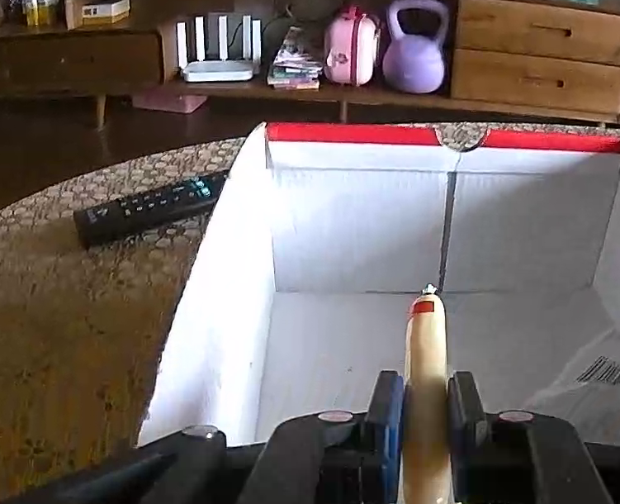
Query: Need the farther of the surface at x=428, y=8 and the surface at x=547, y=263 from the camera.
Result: the surface at x=428, y=8
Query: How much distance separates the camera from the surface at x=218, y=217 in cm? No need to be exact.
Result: 23 cm
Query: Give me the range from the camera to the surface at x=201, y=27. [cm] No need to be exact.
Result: 177 cm
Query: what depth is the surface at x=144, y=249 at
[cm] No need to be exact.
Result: 42 cm
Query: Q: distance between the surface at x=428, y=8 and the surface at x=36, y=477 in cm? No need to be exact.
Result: 155 cm
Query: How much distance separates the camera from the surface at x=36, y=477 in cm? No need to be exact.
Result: 25 cm
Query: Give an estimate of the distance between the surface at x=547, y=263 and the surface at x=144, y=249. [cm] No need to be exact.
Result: 27 cm
